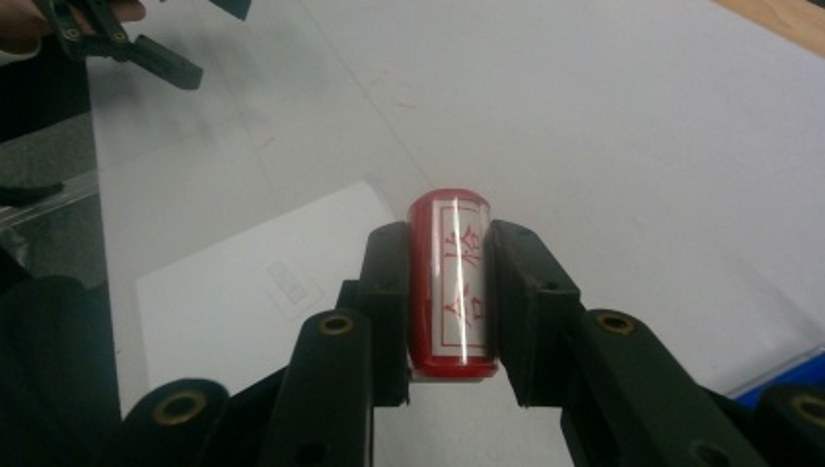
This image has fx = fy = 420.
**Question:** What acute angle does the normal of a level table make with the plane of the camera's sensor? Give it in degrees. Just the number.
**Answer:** 56

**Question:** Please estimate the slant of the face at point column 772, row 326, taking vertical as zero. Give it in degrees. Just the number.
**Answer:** 90

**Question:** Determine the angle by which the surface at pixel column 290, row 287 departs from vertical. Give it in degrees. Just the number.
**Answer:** 89

